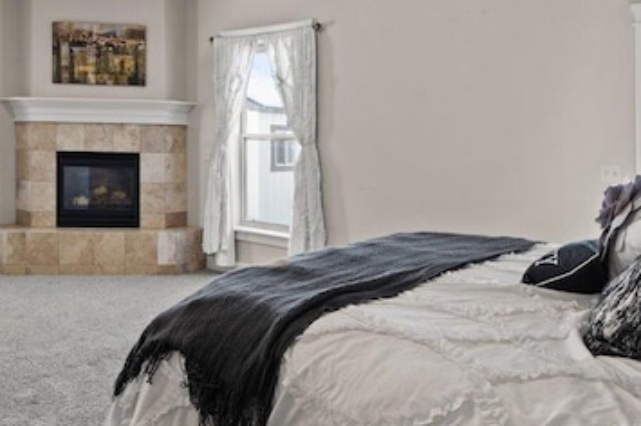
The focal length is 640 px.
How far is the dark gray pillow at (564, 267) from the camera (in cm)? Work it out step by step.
Opposite edges: (521, 277), (608, 277)
Actual size ≈ 24.8 cm
Size in the image = 608 - 521 = 87 px
Distance = focal length · actual size / size in the image = 640 · 24.8 / 87 = 182.4 cm
